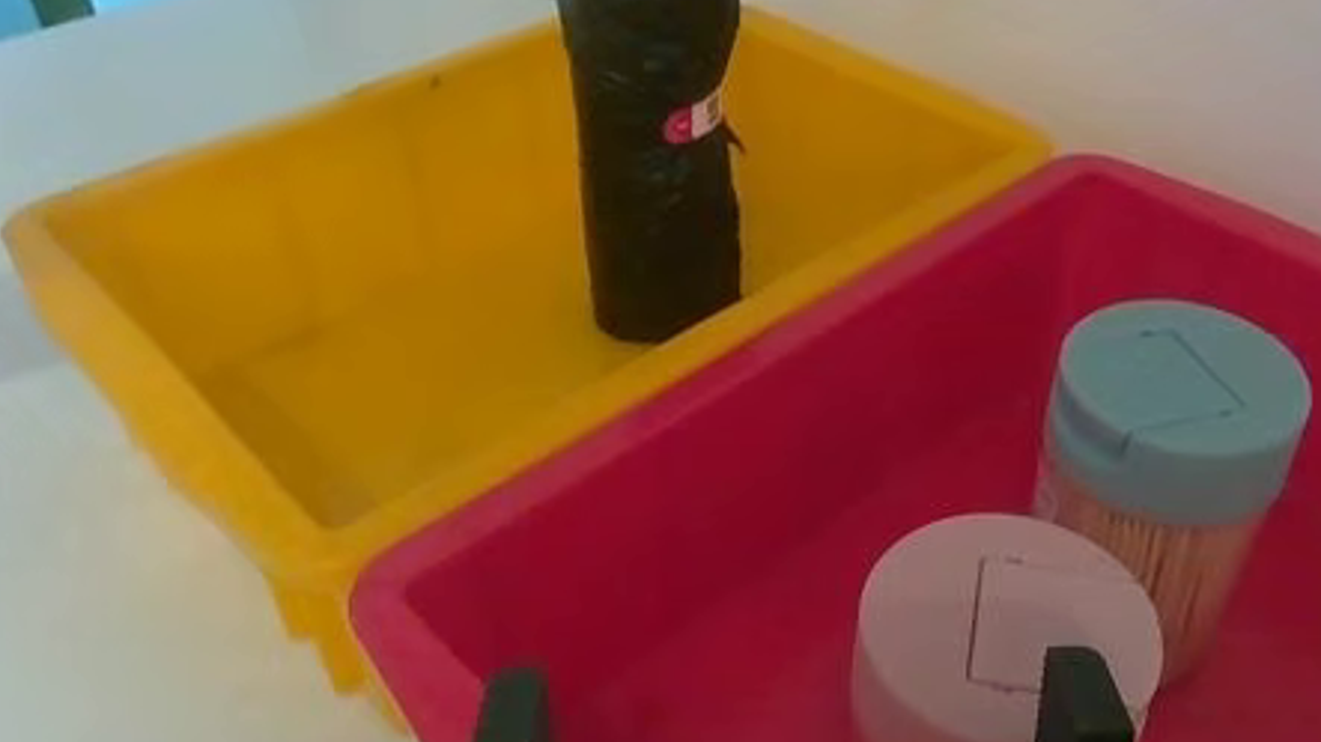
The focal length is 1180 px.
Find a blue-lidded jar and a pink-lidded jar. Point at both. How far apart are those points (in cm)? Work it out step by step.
Blue-lidded jar: pixel (1173, 385), depth ≈ 22.1 cm
Pink-lidded jar: pixel (1009, 642), depth ≈ 18.4 cm
Difference across the image ≈ 5.7 cm
Depth difference = 22.1 - 18.4 = 3.7 cm
Straight-line distance = sqrt(difference across the image^2 + depth difference^2) = sqrt(5.7^2 + 3.7^2) = 6.8 cm
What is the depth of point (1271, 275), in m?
0.29
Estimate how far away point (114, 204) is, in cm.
33.0
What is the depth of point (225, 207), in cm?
34.9
